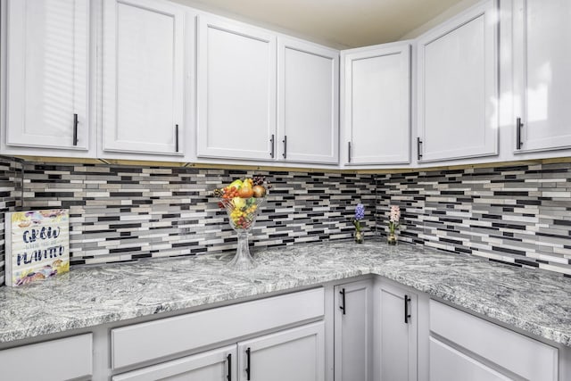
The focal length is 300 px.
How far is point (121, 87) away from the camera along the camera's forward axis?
4.24 feet

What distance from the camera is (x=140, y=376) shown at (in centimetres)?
105

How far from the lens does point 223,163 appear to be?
1.52 m

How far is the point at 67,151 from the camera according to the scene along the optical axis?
121 centimetres

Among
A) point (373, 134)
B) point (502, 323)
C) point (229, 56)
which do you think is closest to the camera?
point (502, 323)

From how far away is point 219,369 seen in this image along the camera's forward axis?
1181mm

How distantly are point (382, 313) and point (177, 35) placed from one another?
5.58 ft

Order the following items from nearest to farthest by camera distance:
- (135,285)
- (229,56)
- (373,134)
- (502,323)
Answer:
(502,323) < (135,285) < (229,56) < (373,134)

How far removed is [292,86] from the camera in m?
1.68

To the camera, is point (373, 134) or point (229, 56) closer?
point (229, 56)

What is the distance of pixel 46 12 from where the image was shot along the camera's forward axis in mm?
1158

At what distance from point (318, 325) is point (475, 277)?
2.48ft

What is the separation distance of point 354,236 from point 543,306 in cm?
130

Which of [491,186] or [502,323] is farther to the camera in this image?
[491,186]

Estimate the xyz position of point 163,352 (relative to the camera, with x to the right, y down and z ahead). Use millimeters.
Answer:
(-443, 587, 1077)

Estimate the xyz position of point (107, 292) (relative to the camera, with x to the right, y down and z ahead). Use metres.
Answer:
(-0.70, 0.40, 1.16)

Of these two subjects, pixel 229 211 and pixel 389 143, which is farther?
pixel 389 143

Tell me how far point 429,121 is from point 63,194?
1.92 meters

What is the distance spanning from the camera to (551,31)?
3.64 feet

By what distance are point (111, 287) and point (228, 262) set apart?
1.85 feet

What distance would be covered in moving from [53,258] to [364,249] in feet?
5.48

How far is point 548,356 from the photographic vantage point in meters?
0.90

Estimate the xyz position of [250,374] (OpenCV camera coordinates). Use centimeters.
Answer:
(-15, 77, 124)
